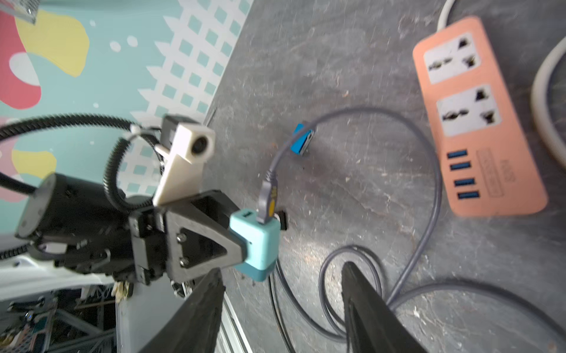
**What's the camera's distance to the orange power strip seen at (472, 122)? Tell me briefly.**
The depth is 6.3 inches.

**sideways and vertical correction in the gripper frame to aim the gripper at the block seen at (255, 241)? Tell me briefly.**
You'd move 0.7 inches to the left and 1.1 inches down.

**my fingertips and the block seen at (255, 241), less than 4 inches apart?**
yes

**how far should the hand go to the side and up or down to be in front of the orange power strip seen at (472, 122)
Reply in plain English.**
6.2 inches to the right and 1.9 inches up, then it's aligned.

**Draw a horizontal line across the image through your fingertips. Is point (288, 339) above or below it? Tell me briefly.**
In the image, point (288, 339) is below the fingertips.

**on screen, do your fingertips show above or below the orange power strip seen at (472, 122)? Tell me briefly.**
In the picture, the fingertips are below the orange power strip seen at (472, 122).

